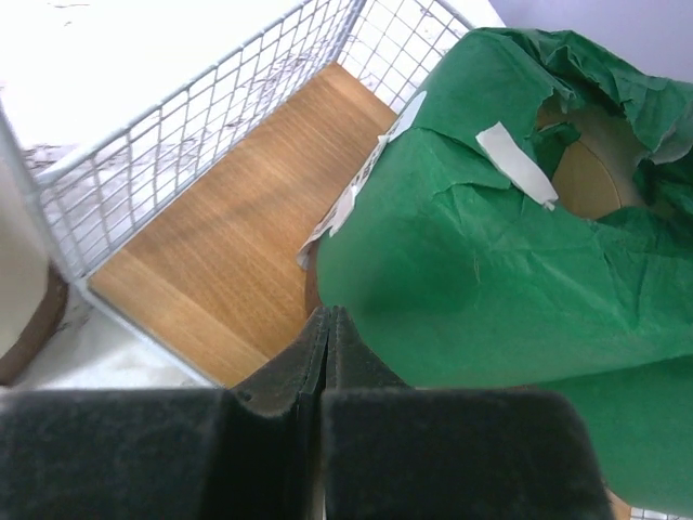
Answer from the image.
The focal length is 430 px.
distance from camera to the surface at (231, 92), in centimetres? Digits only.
16.5
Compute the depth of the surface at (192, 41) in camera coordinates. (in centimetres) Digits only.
24.2
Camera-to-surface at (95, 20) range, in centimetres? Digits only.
22.3
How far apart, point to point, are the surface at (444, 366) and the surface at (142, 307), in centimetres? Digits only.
12.2
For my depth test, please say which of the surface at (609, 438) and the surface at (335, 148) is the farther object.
surface at (335, 148)
